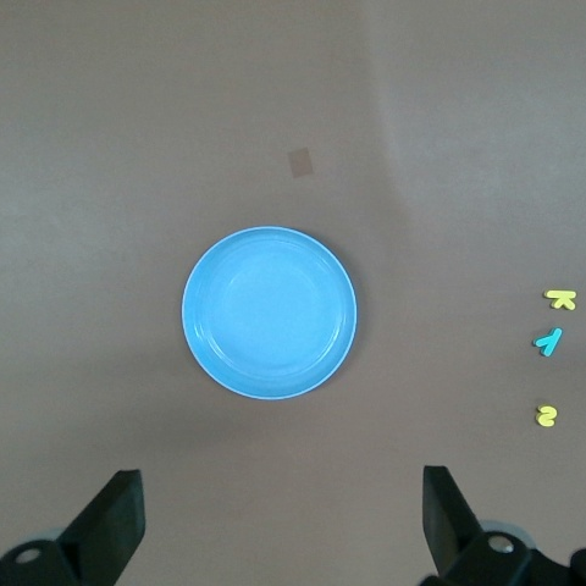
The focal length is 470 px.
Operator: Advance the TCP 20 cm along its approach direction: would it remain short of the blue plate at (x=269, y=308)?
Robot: Yes.
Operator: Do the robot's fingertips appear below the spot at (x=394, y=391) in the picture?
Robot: Yes.
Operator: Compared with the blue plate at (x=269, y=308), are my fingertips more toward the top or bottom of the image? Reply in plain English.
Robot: The fingertips are nearer the bottom of the image than the blue plate at (x=269, y=308).
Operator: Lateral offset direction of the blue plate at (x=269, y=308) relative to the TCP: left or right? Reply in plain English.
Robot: The blue plate at (x=269, y=308)? left.
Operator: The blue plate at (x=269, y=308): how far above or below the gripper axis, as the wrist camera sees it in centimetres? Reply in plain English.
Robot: Roughly 1.6 cm up.
